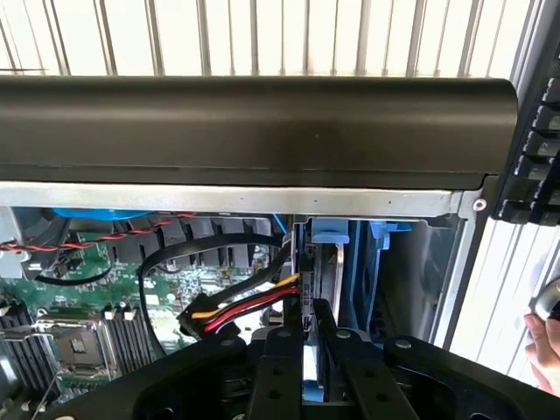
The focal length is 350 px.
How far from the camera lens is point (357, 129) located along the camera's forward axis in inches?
4.68

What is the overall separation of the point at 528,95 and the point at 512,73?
0.021 metres

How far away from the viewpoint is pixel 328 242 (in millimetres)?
149

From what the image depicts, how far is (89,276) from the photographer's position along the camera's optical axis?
342 millimetres

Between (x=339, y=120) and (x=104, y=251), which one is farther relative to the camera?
(x=104, y=251)

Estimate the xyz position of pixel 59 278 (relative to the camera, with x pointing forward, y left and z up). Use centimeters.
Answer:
(32.9, 21.3, -6.3)

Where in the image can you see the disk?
[314,373]

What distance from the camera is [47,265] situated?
0.567ft

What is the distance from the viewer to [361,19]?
0.827ft

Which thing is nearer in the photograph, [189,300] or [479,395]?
[479,395]

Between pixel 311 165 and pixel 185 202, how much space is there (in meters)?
0.051

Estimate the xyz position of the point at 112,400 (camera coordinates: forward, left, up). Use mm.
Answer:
(73, 36, -40)

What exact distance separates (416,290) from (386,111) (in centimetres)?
11.6

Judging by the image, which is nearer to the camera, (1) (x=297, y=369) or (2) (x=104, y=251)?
(1) (x=297, y=369)

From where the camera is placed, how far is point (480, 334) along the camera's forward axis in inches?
14.79

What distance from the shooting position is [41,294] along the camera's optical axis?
35.6 centimetres

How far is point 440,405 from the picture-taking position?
89 millimetres
